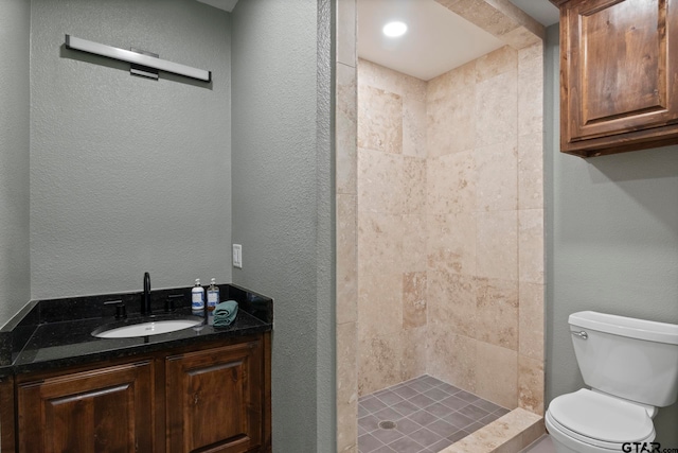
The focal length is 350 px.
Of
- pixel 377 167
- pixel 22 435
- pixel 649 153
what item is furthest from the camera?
pixel 377 167

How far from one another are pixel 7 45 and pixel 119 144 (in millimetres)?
597

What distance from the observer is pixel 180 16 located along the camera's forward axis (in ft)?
6.81

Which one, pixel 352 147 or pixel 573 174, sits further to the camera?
pixel 573 174

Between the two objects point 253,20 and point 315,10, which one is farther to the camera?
point 253,20

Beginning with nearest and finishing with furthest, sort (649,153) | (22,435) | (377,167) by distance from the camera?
1. (22,435)
2. (649,153)
3. (377,167)

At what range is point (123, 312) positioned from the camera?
6.11 feet

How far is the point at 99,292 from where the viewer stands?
73.2 inches

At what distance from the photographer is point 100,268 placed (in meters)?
1.86

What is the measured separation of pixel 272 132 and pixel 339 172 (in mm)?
533

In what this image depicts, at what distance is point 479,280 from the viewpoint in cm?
280

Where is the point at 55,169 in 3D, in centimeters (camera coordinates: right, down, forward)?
(-141, -28, 175)

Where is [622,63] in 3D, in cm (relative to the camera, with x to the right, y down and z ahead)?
(136, -78, 169)

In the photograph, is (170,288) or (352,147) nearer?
(352,147)

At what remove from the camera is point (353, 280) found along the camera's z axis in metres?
1.45

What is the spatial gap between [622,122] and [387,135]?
1586mm

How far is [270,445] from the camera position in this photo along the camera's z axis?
69.5 inches

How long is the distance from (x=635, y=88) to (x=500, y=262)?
1361 mm

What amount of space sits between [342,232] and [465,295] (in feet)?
6.22

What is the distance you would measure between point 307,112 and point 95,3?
1.39 meters

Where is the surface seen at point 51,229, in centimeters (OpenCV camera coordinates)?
(-142, 2, 174)

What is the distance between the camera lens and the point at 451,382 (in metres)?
3.01

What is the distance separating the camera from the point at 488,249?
2.72 metres
